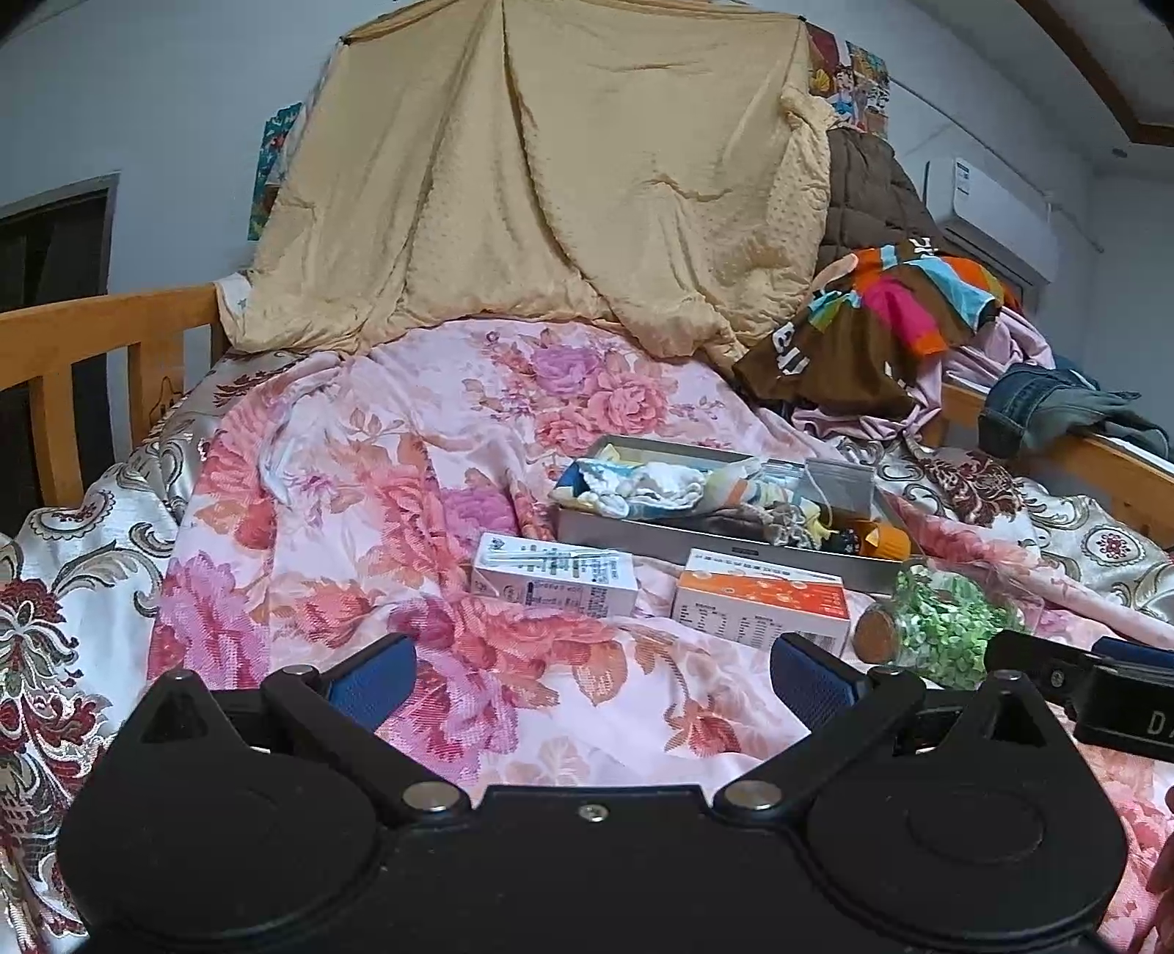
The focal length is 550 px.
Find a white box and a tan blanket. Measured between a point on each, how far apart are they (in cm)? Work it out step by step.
White box: pixel (555, 577), depth ≈ 36.7 cm
Tan blanket: pixel (558, 184), depth ≈ 103.1 cm
Offset in the image plane ≈ 73.8 cm
Depth offset = 103.1 − 36.7 = 66.4 cm
Distance = √(offset in the image plane² + depth offset²) = √(73.8² + 66.4²) = 99.3 cm
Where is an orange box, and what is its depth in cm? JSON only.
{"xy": [760, 604], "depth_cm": 36.4}
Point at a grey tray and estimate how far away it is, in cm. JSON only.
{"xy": [588, 523], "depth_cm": 48.7}
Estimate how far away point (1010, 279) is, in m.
1.68
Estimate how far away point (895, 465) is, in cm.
68.1
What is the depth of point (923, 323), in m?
0.74
